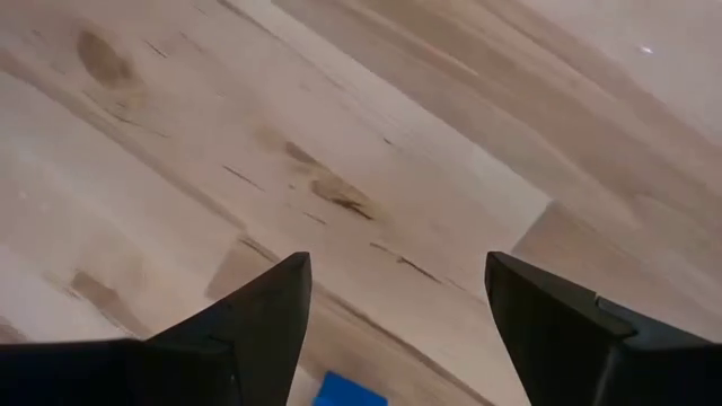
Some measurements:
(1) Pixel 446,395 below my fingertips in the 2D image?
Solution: Yes.
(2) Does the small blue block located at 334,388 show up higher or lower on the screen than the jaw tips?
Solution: Lower.
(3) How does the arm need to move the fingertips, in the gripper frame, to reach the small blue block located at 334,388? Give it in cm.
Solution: Left 2.7 centimetres / down 9.0 centimetres / forward 3.9 centimetres.
